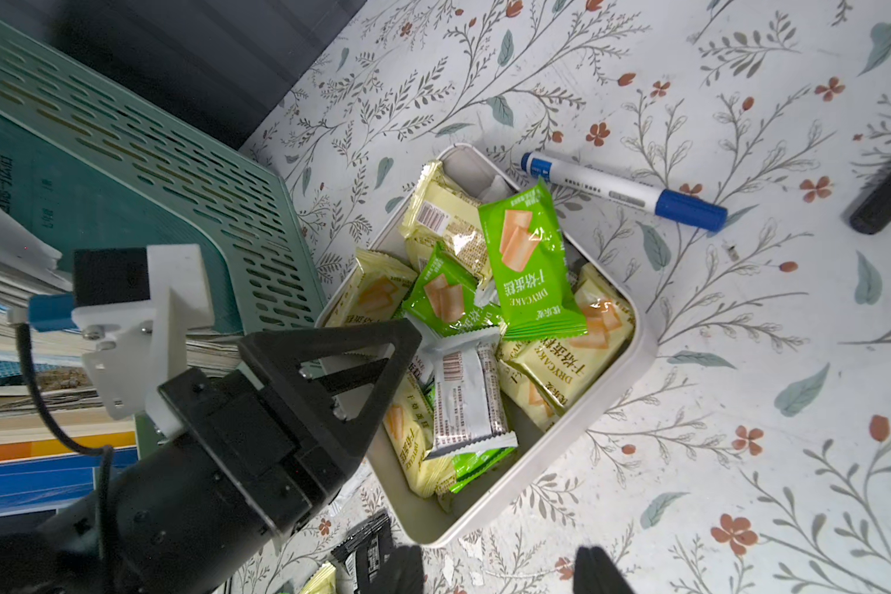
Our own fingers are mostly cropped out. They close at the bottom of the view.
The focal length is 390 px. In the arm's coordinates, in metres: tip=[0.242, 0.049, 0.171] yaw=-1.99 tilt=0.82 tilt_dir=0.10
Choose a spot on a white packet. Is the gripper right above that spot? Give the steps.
White packet: pixel (468, 394)
Spot straight below the gripper: (631, 491)
Gap right in the image ~ -0.084 m
Gap up in the image ~ 0.053 m
Image right, in the arm's axes = (cos(yaw), sin(yaw)) = (cos(-1.99), sin(-1.99)) = (-0.407, -0.913)
Image up, in the arm's axes = (-sin(yaw), cos(yaw)) = (0.913, -0.407)
Move = gap right * image right + gap up * image up = -0.084 * (-0.407, -0.913) + 0.053 * (0.913, -0.407) = (0.083, 0.055) m
New position = tip + move = (0.242, 0.049) + (0.083, 0.055) = (0.325, 0.104) m
Length of the move = sqrt(0.083**2 + 0.055**2) = 0.100 m
Lined up (within 0.02 m)? 0.100 >= 0.02, so no
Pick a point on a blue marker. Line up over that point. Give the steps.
Blue marker: pixel (619, 191)
Spot straight below the gripper: (631, 491)
Gap right in the image ~ 0.008 m (measured in the arm's xy plane; from this camera angle, the point appears left of the landing spot)
Gap up in the image ~ 0.173 m
Image right, in the arm's axes = (cos(yaw), sin(yaw)) = (cos(-1.99), sin(-1.99)) = (-0.407, -0.913)
Image up, in the arm's axes = (-sin(yaw), cos(yaw)) = (0.913, -0.407)
Move = gap right * image right + gap up * image up = 0.008 * (-0.407, -0.913) + 0.173 * (0.913, -0.407) = (0.155, -0.078) m
New position = tip + move = (0.242, 0.049) + (0.155, -0.078) = (0.397, -0.029) m
Length of the move = sqrt(0.155**2 + (-0.078)**2) = 0.174 m
Already lined up (within 0.02 m)? 0.174 >= 0.02, so no
